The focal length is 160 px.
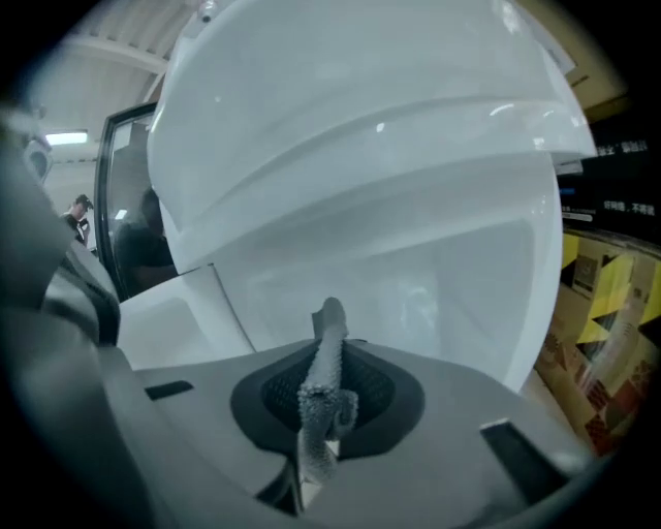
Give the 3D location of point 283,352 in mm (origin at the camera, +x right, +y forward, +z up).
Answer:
(-26, 78, -50)

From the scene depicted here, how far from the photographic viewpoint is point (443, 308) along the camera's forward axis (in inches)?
9.50

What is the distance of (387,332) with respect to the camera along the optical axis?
10.97 inches

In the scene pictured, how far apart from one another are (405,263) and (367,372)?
217 millimetres

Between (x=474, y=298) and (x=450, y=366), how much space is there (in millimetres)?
235

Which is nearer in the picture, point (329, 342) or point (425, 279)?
point (329, 342)

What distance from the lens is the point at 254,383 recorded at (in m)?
0.05

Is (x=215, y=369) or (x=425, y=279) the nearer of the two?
(x=215, y=369)

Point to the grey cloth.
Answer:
(323,399)

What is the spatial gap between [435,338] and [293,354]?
0.31 m

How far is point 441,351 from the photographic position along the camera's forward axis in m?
0.25

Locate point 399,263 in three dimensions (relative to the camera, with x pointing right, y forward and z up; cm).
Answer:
(11.5, 25.1, -0.2)

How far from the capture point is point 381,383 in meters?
0.06

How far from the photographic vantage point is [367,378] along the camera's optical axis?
68 mm

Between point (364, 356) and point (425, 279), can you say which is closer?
point (364, 356)

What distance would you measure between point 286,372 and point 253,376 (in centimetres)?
1.6

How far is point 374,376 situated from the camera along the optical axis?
2.47 inches

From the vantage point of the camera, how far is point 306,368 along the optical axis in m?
0.08
